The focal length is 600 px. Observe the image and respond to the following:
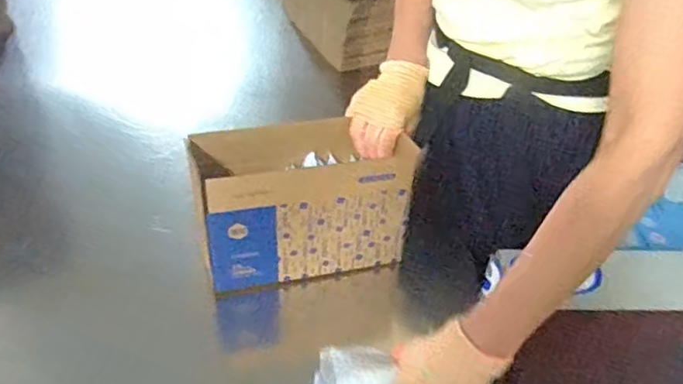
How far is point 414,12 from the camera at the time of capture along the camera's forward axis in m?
0.778

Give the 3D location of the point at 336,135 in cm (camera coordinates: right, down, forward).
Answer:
(-0.7, -7.1, 76.0)

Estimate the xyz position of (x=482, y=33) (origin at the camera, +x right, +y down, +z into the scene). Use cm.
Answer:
(15.6, -17.5, 66.6)

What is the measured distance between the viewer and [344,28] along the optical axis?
1.142 m

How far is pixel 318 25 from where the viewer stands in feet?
3.944

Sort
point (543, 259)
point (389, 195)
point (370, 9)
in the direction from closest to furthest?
point (543, 259), point (389, 195), point (370, 9)

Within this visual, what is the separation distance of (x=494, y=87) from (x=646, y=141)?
26.0 centimetres

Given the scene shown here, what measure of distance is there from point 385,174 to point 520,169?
165 mm

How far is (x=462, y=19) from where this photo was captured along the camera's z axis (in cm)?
67.6

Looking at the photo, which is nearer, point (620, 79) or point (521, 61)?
point (620, 79)

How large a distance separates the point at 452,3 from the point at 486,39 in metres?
0.058

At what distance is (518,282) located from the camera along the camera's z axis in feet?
1.590

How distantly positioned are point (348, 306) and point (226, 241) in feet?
0.666

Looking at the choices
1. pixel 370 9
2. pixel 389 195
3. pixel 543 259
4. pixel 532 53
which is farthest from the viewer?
pixel 370 9

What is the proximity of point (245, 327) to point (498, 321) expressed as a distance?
1.230ft

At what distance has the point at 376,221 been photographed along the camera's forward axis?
73.2cm

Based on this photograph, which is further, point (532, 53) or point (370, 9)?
point (370, 9)

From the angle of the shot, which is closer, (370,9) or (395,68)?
(395,68)

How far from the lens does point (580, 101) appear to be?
25.79 inches

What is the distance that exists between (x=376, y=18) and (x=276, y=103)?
37.3 centimetres

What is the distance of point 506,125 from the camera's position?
0.710 meters

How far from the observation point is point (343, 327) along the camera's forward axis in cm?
80.8

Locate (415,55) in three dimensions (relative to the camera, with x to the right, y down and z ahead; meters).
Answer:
(0.098, -0.180, 0.792)
